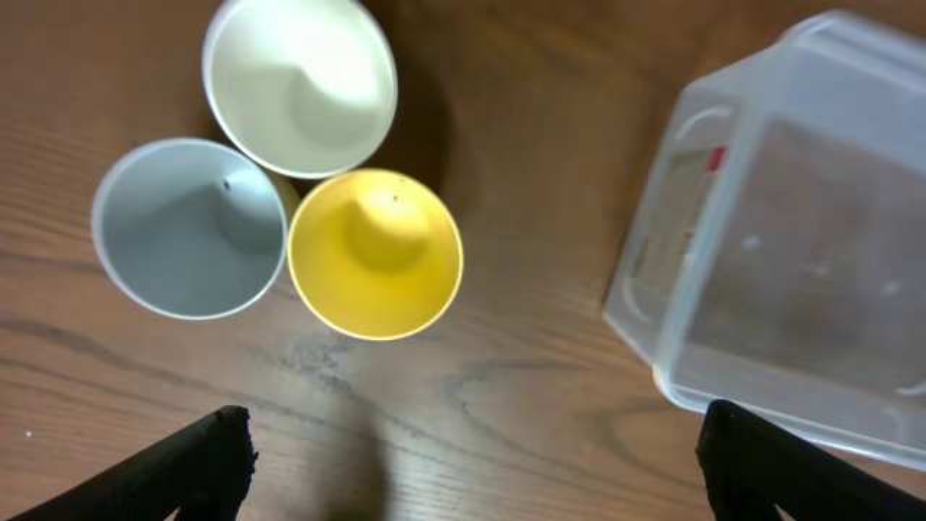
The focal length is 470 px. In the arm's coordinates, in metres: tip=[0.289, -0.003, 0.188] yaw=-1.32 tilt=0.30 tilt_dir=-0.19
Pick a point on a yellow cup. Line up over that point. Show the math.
Yellow cup: pixel (374, 253)
Going straight down, the gripper lands at: (423, 262)
Gap right in the image ~ -0.028 m
Gap up in the image ~ 0.002 m
Image right, in the arm's axes = (cos(yaw), sin(yaw)) = (cos(-1.32), sin(-1.32)) = (0.248, -0.969)
Image up, in the arm's axes = (-sin(yaw), cos(yaw)) = (0.969, 0.248)
Move = gap right * image right + gap up * image up = -0.028 * (0.248, -0.969) + 0.002 * (0.969, 0.248) = (-0.005, 0.028) m
New position = tip + move = (0.289, -0.003) + (-0.005, 0.028) = (0.284, 0.025) m
Distance to move = sqrt((-0.005)**2 + 0.028**2) = 0.028 m
Lined up already (within 0.02 m)? 0.028 >= 0.02, so no
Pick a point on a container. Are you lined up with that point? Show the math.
Container: pixel (767, 304)
Going straight down, the gripper lands at: (423, 262)
Gap right in the image ~ 0.243 m
Gap up in the image ~ -0.036 m
Image right, in the arm's axes = (cos(yaw), sin(yaw)) = (cos(-1.32), sin(-1.32)) = (0.248, -0.969)
Image up, in the arm's axes = (-sin(yaw), cos(yaw)) = (0.969, 0.248)
Move = gap right * image right + gap up * image up = 0.243 * (0.248, -0.969) + (-0.036) * (0.969, 0.248) = (0.025, -0.244) m
New position = tip + move = (0.289, -0.003) + (0.025, -0.244) = (0.314, -0.247) m
Distance to move = sqrt(0.025**2 + (-0.244)**2) = 0.245 m
Lined up (within 0.02 m)? 0.245 >= 0.02, so no
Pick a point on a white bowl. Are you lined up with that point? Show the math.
White bowl: pixel (297, 55)
Going straight down, the gripper lands at: (423, 262)
Gap right in the image ~ -0.060 m
Gap up in the image ~ 0.105 m
Image right, in the arm's axes = (cos(yaw), sin(yaw)) = (cos(-1.32), sin(-1.32)) = (0.248, -0.969)
Image up, in the arm's axes = (-sin(yaw), cos(yaw)) = (0.969, 0.248)
Move = gap right * image right + gap up * image up = -0.060 * (0.248, -0.969) + 0.105 * (0.969, 0.248) = (0.087, 0.084) m
New position = tip + move = (0.289, -0.003) + (0.087, 0.084) = (0.376, 0.081) m
Distance to move = sqrt(0.087**2 + 0.084**2) = 0.121 m
Lined up (within 0.02 m)? 0.121 >= 0.02, so no
